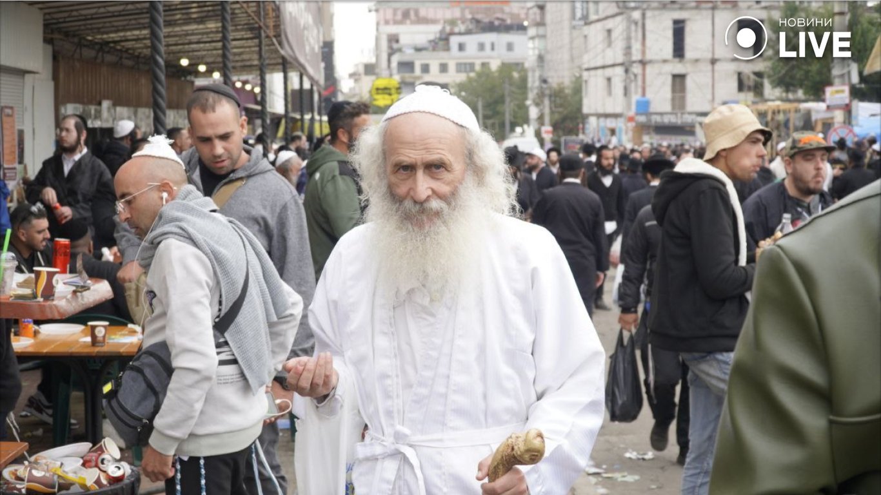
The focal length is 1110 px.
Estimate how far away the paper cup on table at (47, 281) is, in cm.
552.3
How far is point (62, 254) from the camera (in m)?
6.82
